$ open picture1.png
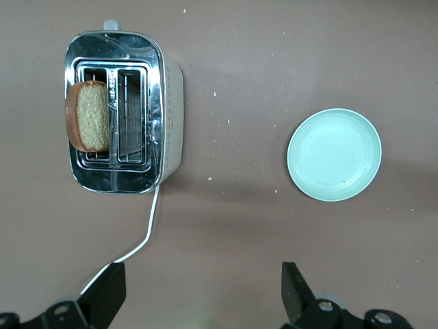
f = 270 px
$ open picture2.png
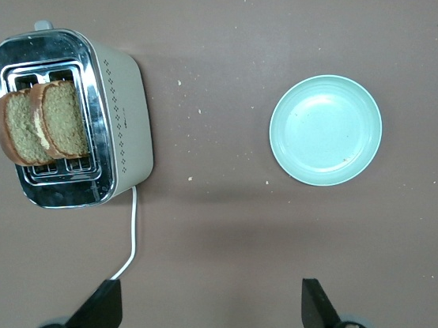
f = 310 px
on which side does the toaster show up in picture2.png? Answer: left
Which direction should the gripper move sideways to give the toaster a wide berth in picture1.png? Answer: right
